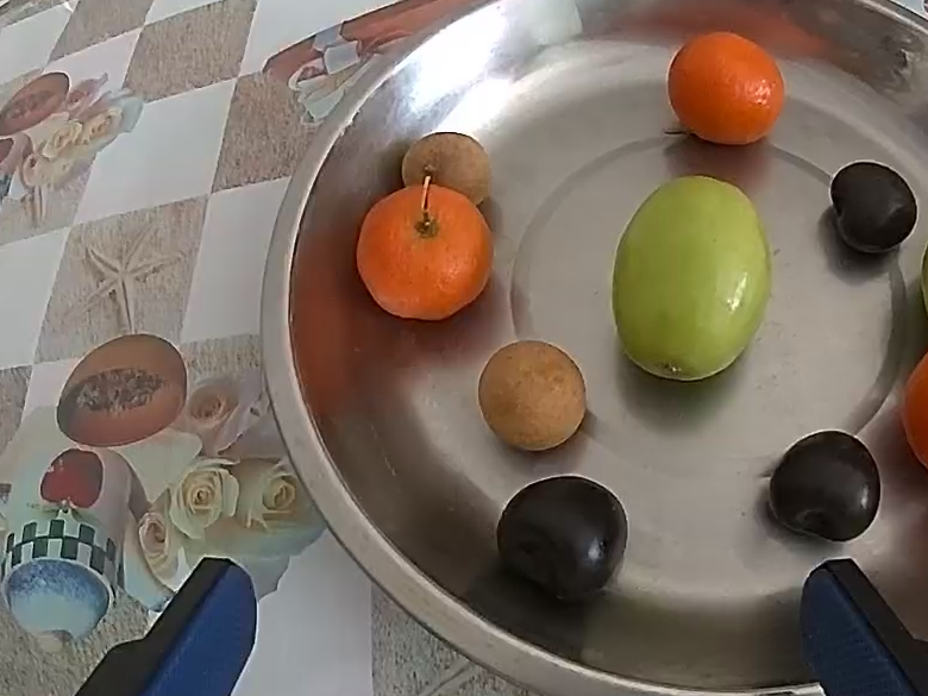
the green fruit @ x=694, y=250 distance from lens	160 mm
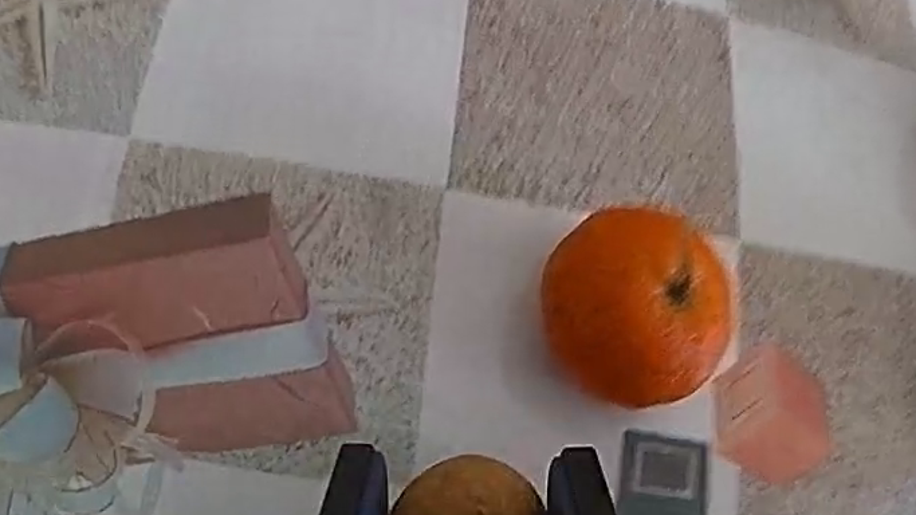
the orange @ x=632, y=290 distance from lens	136 mm
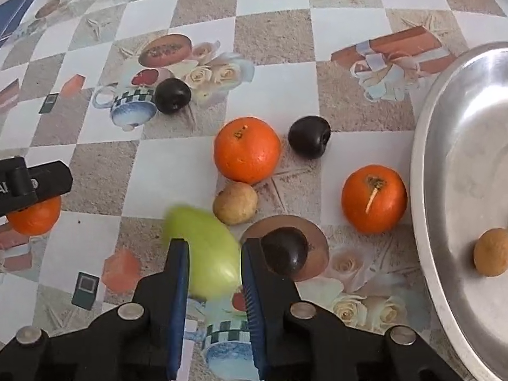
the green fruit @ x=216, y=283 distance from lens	168 mm
